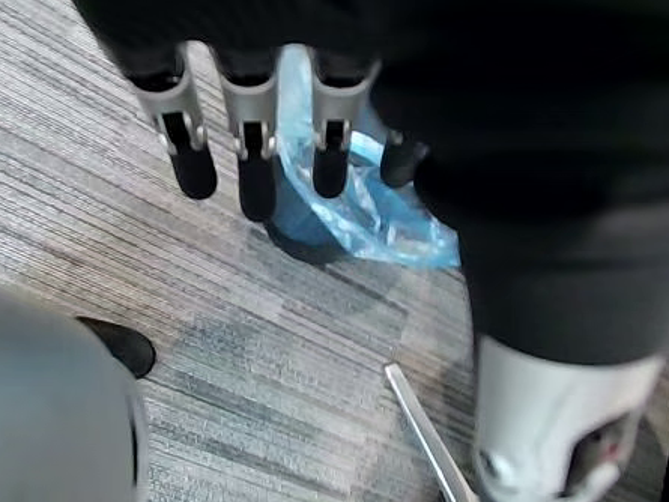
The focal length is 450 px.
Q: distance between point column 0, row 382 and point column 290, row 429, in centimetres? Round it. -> 51
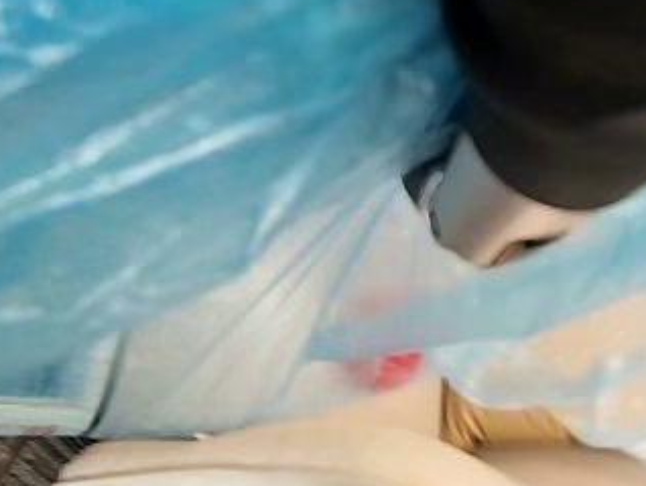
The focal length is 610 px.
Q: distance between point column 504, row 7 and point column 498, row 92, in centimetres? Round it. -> 1
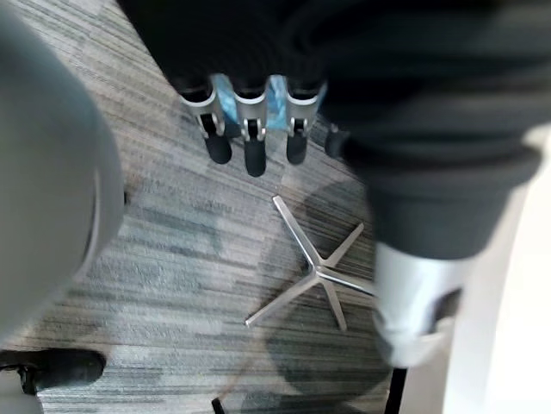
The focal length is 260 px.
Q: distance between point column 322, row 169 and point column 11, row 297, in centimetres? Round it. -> 67
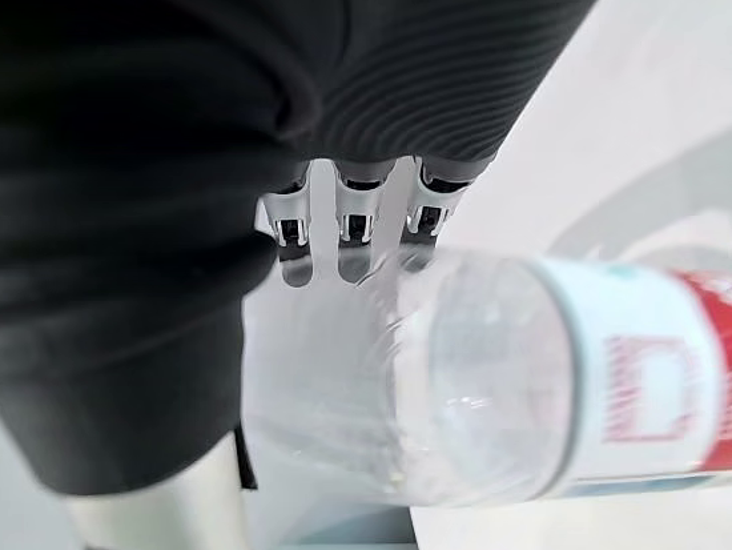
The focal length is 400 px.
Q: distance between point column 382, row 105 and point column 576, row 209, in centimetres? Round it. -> 19
